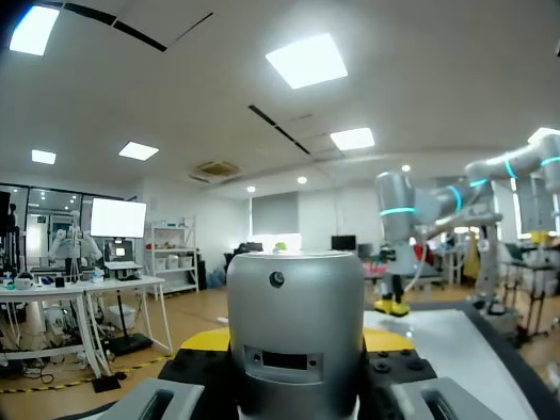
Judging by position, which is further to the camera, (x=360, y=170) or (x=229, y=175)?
(x=229, y=175)

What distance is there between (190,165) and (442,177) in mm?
5586

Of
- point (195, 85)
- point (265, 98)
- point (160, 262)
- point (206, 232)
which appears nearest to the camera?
point (195, 85)

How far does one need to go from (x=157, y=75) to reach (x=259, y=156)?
2.507 metres

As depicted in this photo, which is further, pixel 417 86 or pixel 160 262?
pixel 160 262

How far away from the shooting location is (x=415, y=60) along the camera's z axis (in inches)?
59.37

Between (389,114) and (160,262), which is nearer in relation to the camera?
(389,114)

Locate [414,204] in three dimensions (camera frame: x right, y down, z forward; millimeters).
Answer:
(371, -24, 551)

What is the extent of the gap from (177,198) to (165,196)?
31.4 centimetres

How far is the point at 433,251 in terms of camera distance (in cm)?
373.1

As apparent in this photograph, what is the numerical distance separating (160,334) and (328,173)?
4177 millimetres

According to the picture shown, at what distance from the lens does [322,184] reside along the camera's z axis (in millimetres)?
5302

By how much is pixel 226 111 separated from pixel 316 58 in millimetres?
1340

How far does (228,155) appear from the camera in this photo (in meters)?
3.888

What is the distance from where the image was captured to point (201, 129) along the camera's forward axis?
2.936 meters

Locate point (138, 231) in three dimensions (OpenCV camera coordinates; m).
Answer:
(-1.455, 0.183, 1.977)

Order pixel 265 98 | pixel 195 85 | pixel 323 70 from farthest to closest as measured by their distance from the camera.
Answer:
pixel 265 98 > pixel 195 85 > pixel 323 70

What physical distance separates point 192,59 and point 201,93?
54.3 centimetres

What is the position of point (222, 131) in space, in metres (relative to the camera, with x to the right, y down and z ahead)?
(-0.841, -1.139, 3.066)

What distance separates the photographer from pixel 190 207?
5233mm

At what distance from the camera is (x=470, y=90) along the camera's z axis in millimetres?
1608

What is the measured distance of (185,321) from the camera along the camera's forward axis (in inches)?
103.79

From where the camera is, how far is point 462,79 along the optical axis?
1510mm
